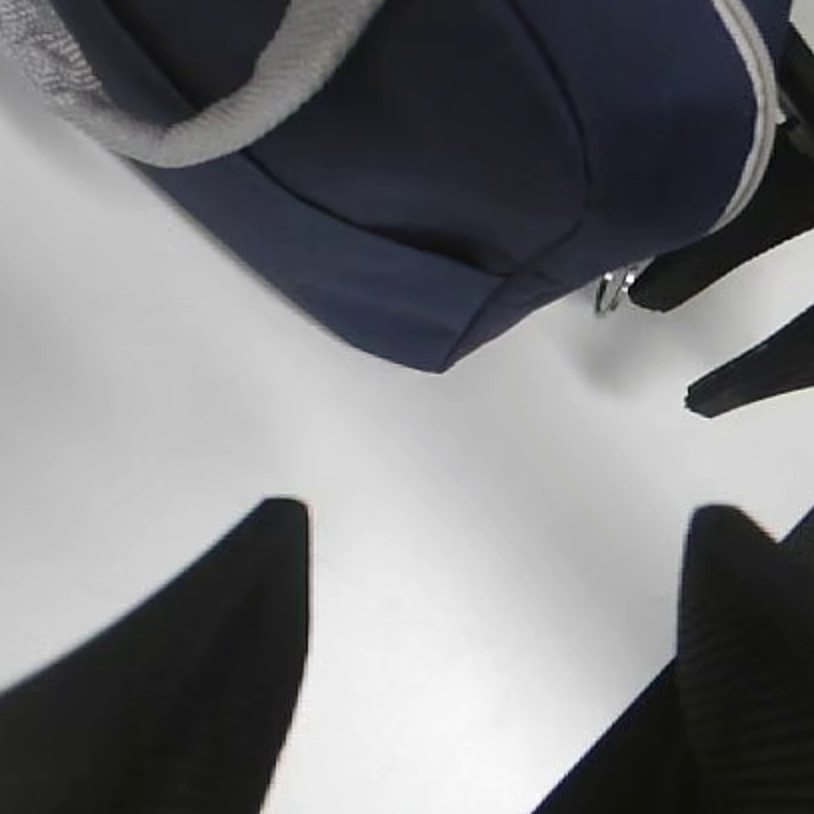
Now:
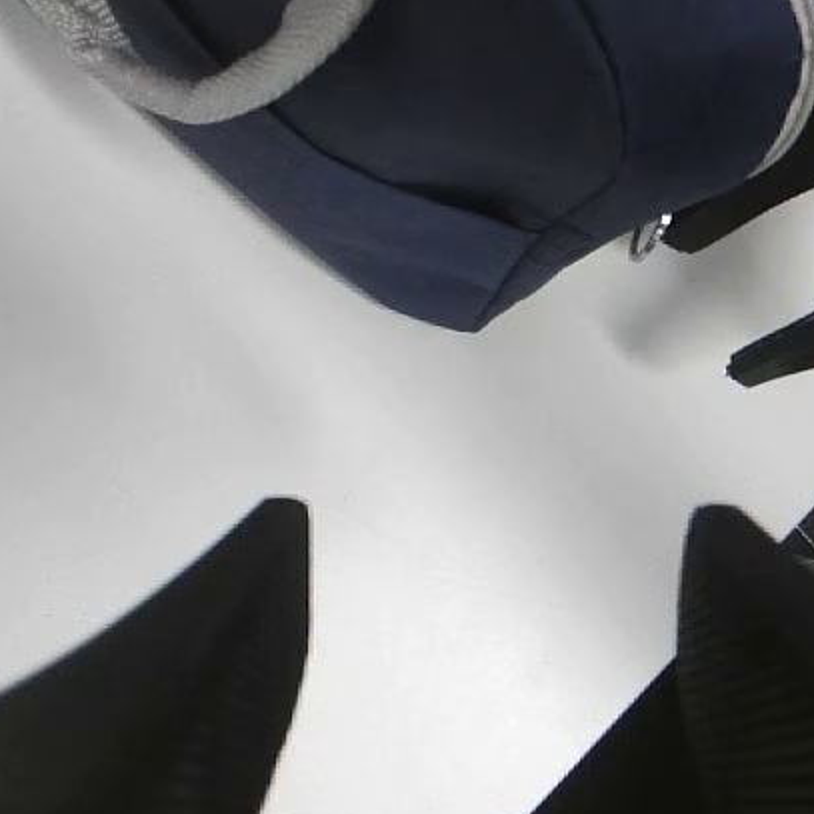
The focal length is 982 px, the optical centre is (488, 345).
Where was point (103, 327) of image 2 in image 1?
[68, 361]
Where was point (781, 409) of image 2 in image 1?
[739, 443]
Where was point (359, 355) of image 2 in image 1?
[325, 389]
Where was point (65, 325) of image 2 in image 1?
[30, 359]
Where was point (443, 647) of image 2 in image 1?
[406, 681]
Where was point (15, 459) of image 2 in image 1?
out of view
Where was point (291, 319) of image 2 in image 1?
[257, 353]
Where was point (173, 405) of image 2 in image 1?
[138, 439]
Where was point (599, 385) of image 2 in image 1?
[562, 419]
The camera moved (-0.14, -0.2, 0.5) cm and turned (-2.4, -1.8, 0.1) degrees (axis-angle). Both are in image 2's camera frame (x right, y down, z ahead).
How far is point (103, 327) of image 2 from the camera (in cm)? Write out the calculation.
In image 1: (68, 361)
Lens distortion: small
With the camera's turn undone = (68, 361) rotated by (2.4, 1.8, -0.1) degrees = (104, 321)
Disparity in y = 321 - 327 = -6 px, too small to triangulate
Depth by eye ~ 27.0 cm
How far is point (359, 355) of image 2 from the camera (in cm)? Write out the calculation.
In image 1: (325, 389)
Lens distortion: small
With the camera's turn undone = (325, 389) rotated by (2.4, 1.8, -0.1) degrees = (357, 348)
Disparity in y = 348 - 355 = -7 px, too small to triangulate
Depth by eye ~ 28.7 cm
